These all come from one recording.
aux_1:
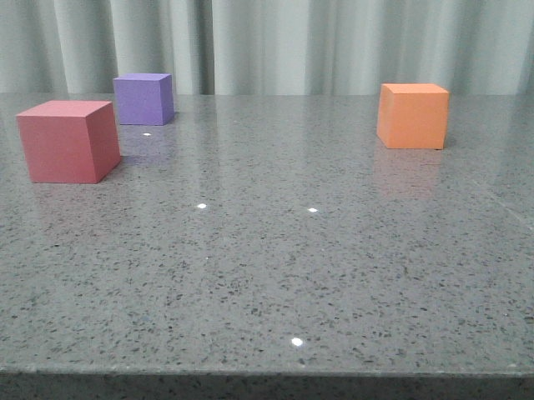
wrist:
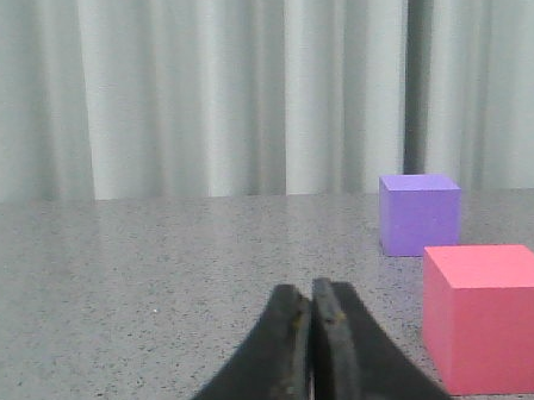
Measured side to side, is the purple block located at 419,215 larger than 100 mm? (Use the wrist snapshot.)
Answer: no
